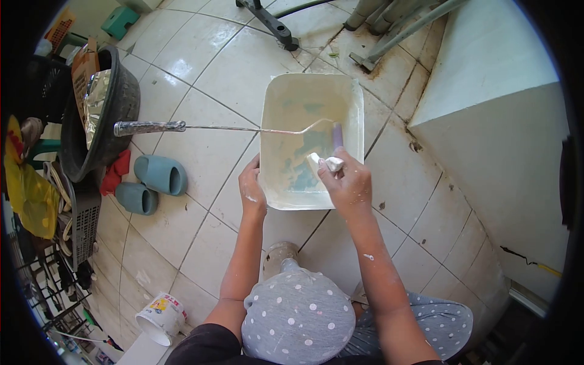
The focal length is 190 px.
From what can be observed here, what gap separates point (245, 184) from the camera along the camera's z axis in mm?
359

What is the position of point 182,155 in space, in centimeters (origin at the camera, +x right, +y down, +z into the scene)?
(-35.1, -8.9, 54.0)

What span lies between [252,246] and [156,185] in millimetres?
383

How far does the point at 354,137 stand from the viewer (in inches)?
16.46

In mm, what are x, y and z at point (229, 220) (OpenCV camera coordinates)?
(-185, 119, 548)

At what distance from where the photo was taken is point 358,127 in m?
0.395

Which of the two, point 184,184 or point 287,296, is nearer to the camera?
point 287,296

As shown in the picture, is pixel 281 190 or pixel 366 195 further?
pixel 281 190

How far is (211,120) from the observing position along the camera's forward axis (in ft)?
1.724

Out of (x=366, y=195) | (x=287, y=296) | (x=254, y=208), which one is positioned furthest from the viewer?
(x=254, y=208)

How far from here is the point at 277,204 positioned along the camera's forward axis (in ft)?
1.346

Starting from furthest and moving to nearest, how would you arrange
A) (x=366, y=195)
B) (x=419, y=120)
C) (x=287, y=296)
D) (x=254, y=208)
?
(x=419, y=120)
(x=254, y=208)
(x=366, y=195)
(x=287, y=296)

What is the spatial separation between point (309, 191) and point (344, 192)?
24.2 cm

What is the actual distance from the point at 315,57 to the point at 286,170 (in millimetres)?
380

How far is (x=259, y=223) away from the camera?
1.199 ft

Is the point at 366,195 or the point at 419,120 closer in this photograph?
the point at 366,195

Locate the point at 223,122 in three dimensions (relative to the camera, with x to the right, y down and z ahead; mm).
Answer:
(-201, -181, 527)

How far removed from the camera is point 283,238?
0.536 metres

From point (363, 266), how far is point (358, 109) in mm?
340

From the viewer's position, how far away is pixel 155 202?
0.539 metres

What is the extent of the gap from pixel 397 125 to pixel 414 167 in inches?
5.88

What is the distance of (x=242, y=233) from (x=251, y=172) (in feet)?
0.403

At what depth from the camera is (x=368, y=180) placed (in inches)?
10.96
